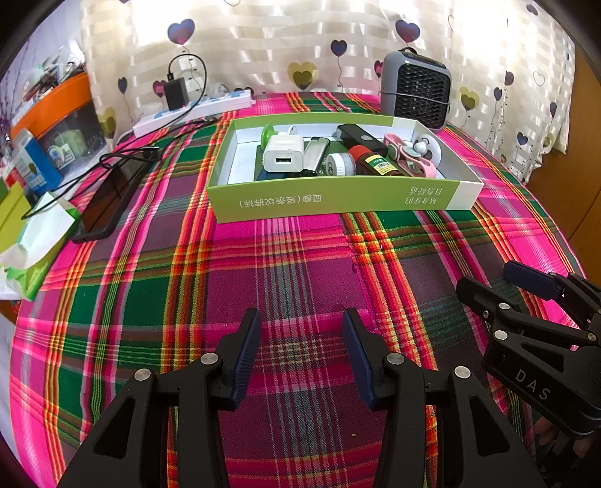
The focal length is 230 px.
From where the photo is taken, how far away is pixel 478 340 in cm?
11.1

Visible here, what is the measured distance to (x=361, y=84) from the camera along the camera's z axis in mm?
441

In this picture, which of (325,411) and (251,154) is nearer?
(325,411)

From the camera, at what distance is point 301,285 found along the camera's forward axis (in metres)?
0.140

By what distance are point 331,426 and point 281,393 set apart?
0.031 metres

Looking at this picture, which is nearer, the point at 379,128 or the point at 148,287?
the point at 148,287

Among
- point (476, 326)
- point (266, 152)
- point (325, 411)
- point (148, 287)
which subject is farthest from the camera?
point (266, 152)

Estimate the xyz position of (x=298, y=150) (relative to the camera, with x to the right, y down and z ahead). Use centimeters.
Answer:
(-0.1, -8.3, 17.1)

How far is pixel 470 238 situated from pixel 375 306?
0.386 ft

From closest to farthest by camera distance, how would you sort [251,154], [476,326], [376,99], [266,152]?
[476,326]
[266,152]
[251,154]
[376,99]

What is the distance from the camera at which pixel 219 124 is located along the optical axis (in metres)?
0.312

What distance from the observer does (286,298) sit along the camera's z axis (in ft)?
0.445

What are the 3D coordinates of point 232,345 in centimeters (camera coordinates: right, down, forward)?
(-2.7, 3.6, 8.5)

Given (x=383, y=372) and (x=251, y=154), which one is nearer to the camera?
(x=383, y=372)

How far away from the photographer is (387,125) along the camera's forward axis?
0.827 feet

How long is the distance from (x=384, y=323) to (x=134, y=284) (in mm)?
173

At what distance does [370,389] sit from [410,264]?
106mm

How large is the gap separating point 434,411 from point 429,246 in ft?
0.387

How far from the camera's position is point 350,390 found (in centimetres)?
10.2

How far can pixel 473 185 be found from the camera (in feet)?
0.524

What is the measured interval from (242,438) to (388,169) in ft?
0.659

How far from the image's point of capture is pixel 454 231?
16.8 cm

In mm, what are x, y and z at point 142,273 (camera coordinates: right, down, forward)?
(-119, 14, 145)
